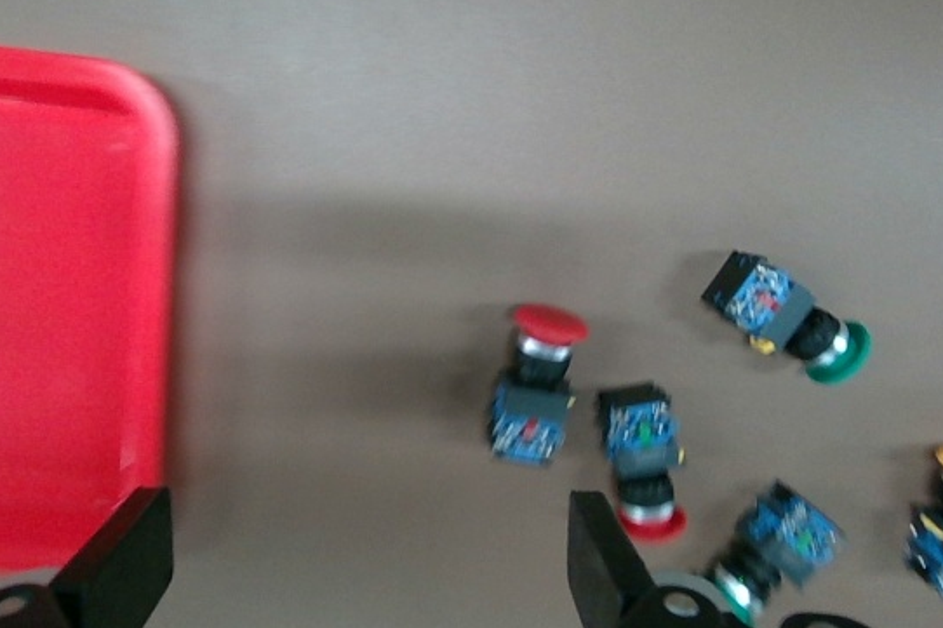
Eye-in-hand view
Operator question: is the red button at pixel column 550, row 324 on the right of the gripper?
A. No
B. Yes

B.

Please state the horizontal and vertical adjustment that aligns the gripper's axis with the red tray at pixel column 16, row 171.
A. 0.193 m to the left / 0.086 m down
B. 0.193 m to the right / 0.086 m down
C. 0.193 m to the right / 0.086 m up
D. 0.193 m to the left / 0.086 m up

D.

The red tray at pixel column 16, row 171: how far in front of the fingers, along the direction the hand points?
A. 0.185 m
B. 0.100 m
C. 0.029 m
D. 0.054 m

A.

